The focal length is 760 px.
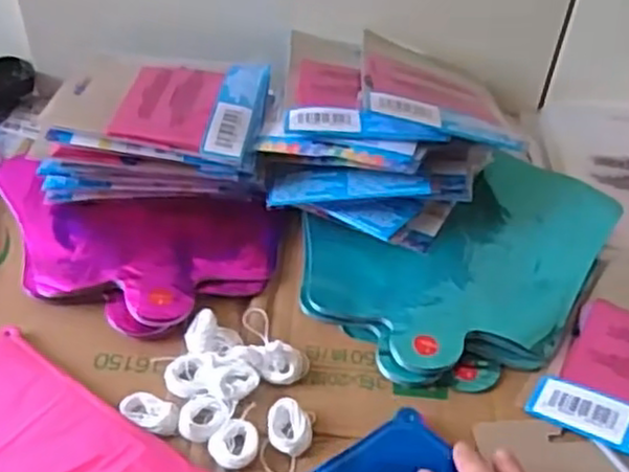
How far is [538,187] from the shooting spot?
60.9cm

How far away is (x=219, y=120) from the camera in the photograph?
54.5cm

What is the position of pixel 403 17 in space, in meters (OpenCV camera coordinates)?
(0.088, -0.217, 0.754)

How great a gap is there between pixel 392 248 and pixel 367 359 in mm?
89

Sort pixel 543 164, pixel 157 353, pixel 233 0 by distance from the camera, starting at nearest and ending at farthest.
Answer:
pixel 157 353, pixel 543 164, pixel 233 0

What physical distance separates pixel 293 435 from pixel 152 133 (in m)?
0.237

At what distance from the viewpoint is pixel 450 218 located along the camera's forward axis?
0.573m

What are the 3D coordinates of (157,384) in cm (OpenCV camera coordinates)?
(-9.7, 9.2, 46.2)

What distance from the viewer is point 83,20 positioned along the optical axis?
2.153 ft

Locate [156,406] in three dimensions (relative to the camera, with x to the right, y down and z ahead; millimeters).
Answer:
(-93, 100, 440)

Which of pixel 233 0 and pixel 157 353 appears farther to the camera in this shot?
pixel 233 0

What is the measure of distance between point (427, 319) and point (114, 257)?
21.7 centimetres

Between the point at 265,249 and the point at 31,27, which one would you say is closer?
the point at 265,249

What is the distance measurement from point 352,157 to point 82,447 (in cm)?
25.8

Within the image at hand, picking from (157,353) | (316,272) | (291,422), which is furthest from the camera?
(316,272)

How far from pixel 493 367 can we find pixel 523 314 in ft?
0.147

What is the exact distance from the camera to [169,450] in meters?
0.421

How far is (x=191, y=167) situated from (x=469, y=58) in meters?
0.349

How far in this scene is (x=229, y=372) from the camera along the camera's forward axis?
460mm

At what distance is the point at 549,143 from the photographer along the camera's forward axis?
25.34 inches

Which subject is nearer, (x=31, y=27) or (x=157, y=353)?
(x=157, y=353)

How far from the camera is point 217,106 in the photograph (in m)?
0.554

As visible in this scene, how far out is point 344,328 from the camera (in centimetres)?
49.9
